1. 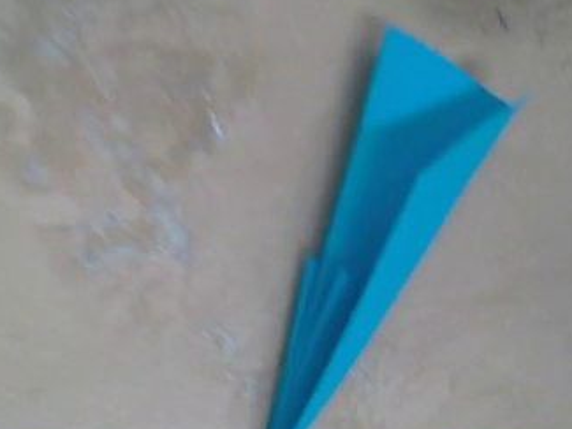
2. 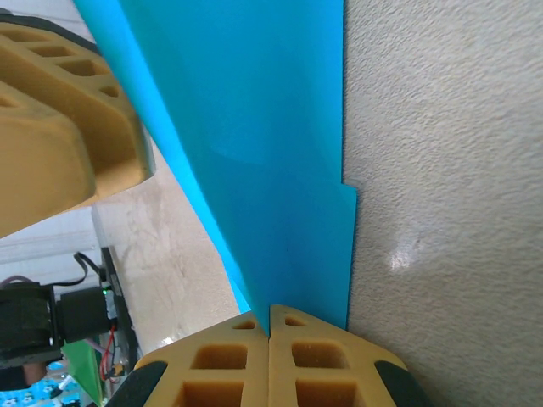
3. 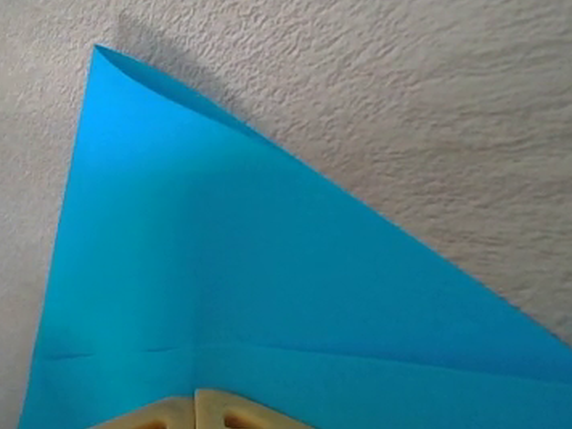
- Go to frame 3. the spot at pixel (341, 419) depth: 7.8 centimeters
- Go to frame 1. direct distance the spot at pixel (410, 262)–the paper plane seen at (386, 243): 1.9 centimeters
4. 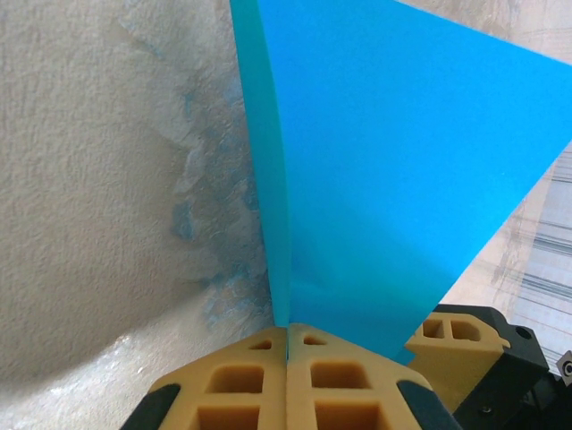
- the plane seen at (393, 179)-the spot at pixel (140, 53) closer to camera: The spot at pixel (140, 53)
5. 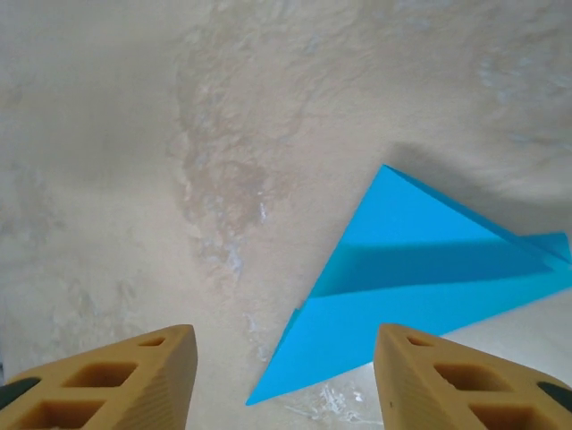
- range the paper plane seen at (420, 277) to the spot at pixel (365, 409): 9.5 centimeters
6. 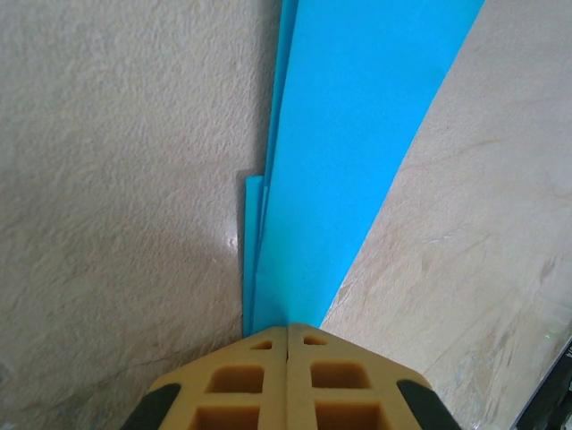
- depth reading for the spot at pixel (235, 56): 6.8 centimeters
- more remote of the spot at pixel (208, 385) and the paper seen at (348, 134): The paper seen at (348, 134)
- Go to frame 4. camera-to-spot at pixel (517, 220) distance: 42.1 centimeters
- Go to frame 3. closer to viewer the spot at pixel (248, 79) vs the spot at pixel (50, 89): The spot at pixel (248, 79)
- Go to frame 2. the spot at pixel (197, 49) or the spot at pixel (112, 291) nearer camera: The spot at pixel (197, 49)
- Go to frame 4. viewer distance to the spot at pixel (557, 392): 13.1 centimeters
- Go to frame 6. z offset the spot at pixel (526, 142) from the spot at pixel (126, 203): 9.2 centimeters
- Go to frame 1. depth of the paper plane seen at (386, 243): 27.4 centimeters
